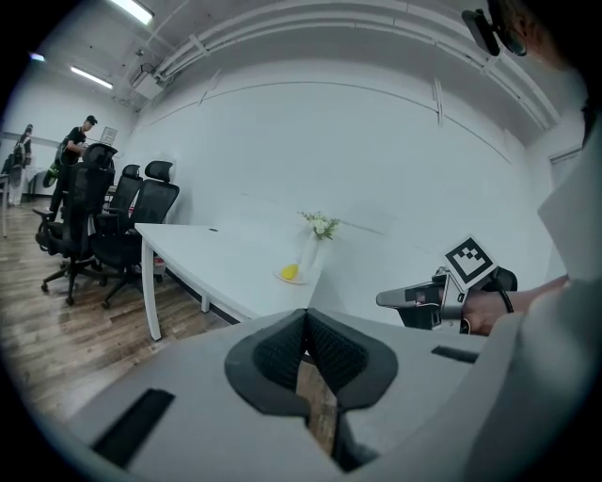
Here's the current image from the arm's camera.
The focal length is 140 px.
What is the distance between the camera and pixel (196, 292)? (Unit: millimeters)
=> 1217 mm
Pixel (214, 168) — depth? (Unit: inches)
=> 43.0 in
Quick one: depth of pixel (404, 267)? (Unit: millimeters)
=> 795 mm
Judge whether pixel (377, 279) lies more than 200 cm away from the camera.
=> no
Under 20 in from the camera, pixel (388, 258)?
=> no
